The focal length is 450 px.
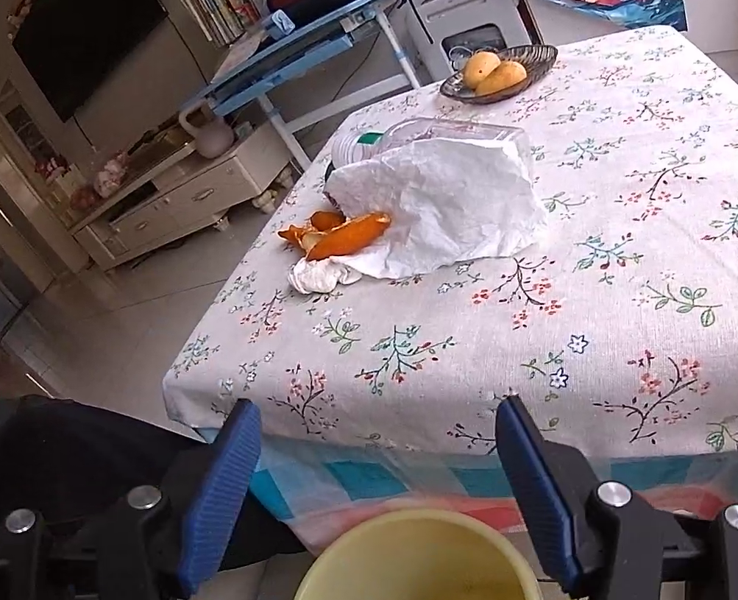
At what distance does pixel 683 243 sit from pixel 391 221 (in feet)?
0.64

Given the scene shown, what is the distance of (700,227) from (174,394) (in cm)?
40.3

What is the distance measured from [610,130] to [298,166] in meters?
1.64

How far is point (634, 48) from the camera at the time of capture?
39.4 cm

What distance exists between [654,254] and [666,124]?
156mm

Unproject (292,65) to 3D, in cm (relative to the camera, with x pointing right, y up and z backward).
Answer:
(-23.3, 70.5, -122.1)

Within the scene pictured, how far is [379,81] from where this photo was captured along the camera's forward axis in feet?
5.21

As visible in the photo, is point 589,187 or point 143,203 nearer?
point 589,187

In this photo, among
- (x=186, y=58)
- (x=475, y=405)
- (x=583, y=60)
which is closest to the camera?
(x=475, y=405)

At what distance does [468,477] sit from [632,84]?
1.258 feet

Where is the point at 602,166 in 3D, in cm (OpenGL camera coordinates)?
(16.7, 9.6, -28.4)

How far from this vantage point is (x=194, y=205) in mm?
1927

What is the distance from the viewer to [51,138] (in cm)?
243.7

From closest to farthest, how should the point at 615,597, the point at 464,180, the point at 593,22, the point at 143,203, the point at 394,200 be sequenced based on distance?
the point at 615,597 → the point at 464,180 → the point at 394,200 → the point at 593,22 → the point at 143,203

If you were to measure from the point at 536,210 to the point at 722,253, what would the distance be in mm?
113

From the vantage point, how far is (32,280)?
12.293ft

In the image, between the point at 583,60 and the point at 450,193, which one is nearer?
the point at 450,193

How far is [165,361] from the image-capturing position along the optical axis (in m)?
1.40

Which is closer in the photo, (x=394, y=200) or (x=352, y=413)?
(x=352, y=413)

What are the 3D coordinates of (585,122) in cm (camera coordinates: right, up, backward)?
(18.6, 15.3, -33.8)

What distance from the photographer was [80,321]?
235.7cm

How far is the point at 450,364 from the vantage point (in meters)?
0.23

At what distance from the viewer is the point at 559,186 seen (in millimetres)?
292
